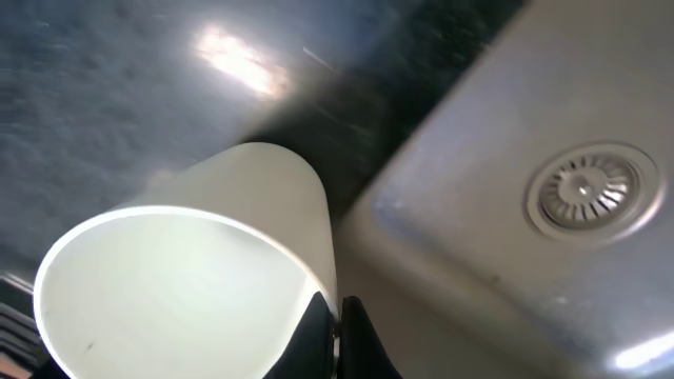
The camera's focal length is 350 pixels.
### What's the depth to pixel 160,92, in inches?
5.9 in

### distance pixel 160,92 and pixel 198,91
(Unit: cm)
1.8 cm

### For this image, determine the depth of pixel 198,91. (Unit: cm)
14.8 cm

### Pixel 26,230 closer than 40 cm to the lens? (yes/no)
yes

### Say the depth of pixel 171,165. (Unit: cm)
16.9 cm

